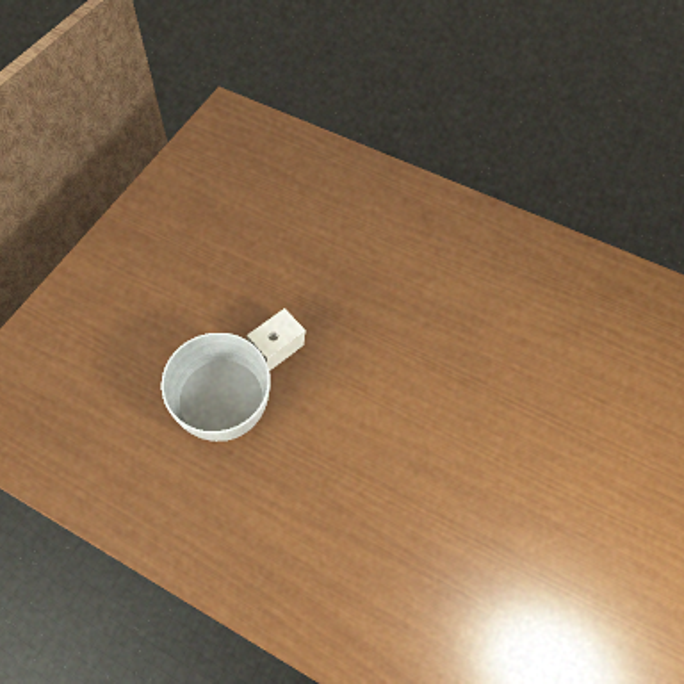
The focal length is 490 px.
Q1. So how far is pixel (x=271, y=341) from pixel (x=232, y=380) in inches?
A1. about 3 inches

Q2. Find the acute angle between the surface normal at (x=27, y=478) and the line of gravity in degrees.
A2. about 0 degrees

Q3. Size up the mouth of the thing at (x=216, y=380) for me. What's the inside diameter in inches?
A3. about 5 inches

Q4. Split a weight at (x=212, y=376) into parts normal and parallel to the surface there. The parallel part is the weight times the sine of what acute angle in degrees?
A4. about 0 degrees

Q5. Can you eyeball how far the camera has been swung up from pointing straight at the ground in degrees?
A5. about 27 degrees

